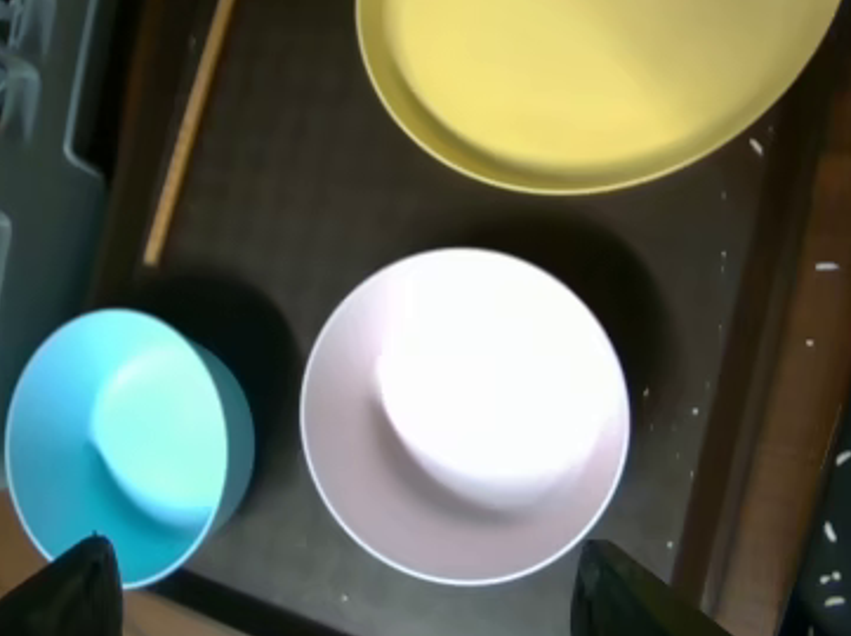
In the image from the wrist camera, what shift lines the gripper up on the yellow plate at pixel (592, 34)? No need to be exact. 102 mm to the right, 50 mm up.
How much farther forward along the gripper's axis is the yellow plate at pixel (592, 34) than the fingertips? No need to be exact. Around 260 mm.
